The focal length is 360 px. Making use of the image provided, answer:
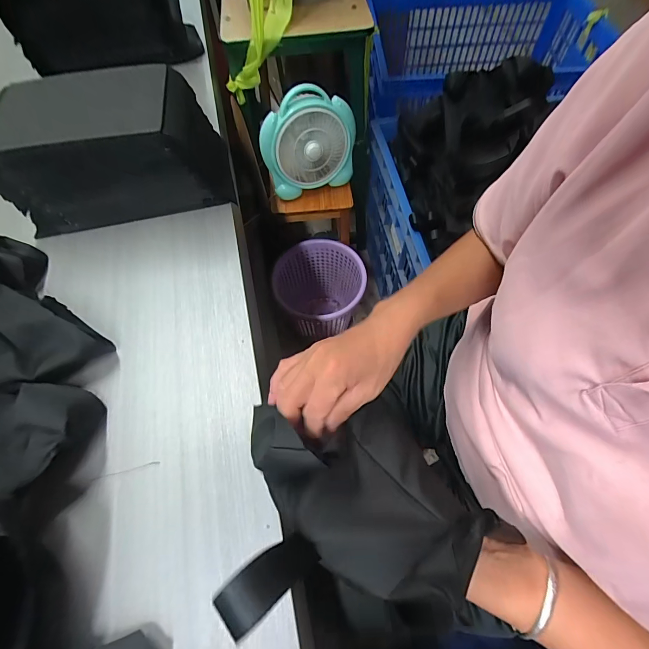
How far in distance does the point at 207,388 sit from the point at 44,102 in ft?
1.508

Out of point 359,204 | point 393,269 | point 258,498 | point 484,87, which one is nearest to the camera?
point 258,498

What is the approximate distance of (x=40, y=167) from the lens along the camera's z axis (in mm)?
463

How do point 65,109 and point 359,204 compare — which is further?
point 359,204

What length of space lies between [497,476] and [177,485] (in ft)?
1.093

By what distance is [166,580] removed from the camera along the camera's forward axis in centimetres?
34.3

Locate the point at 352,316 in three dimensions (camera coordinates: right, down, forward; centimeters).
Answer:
(9.5, -2.7, 123.2)

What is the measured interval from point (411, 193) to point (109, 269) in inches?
27.38

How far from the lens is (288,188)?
37.32 inches

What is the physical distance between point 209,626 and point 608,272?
1.380 ft

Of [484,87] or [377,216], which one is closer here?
[484,87]

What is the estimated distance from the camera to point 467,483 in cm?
45.4

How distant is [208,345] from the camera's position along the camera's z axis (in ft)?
1.499

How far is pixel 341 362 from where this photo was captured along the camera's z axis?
30.0cm

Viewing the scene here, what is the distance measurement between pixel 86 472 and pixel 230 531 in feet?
0.558

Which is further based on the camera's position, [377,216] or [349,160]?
[377,216]

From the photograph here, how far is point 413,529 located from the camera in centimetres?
27.3

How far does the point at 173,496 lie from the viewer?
0.379 meters

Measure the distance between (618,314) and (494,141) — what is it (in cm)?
71.5

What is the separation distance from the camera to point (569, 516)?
27.7 cm

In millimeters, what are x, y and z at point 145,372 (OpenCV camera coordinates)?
(-220, 59, 445)

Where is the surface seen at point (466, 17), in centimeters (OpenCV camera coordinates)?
(57.8, -125.3, 147.1)

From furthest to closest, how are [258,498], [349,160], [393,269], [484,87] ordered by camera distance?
[393,269] → [349,160] → [484,87] → [258,498]
